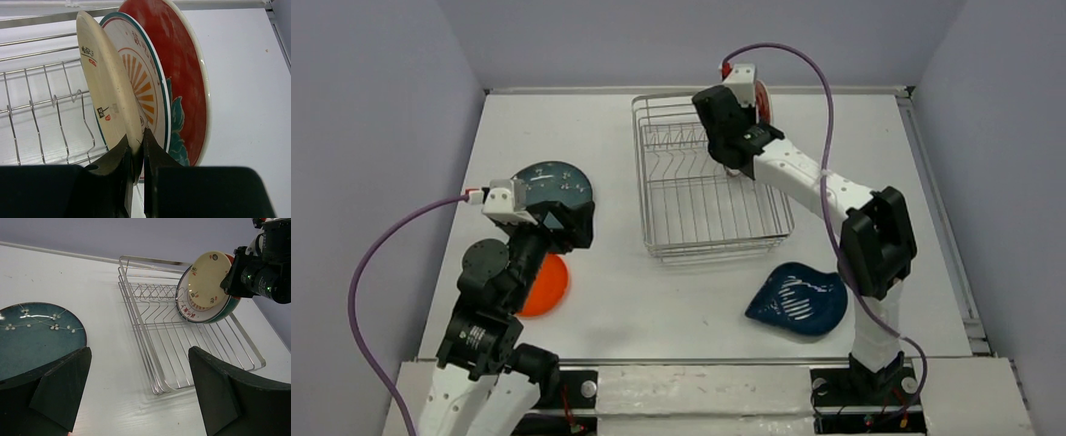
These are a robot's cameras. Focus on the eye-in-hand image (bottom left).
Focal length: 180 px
Operator: Looking down the gripper's axis, how far ahead of the tips is the dark teal plate seen at 36,336? Roughly is fine.
Robot: 16 centimeters.
Operator: Relative to the gripper, how far over to the left or right is the dark teal plate seen at 36,336? Roughly is fine.
Robot: Left by 24 centimeters.
